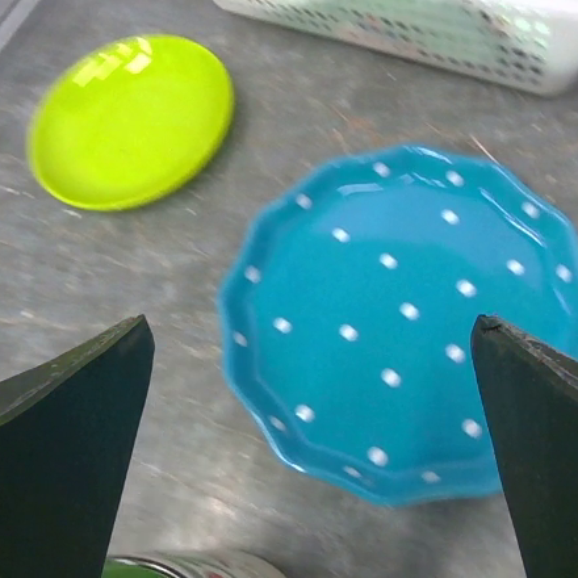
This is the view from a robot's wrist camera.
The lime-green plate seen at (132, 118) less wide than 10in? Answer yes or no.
yes
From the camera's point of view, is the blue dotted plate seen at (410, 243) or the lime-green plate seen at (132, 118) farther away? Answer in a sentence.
I think the lime-green plate.
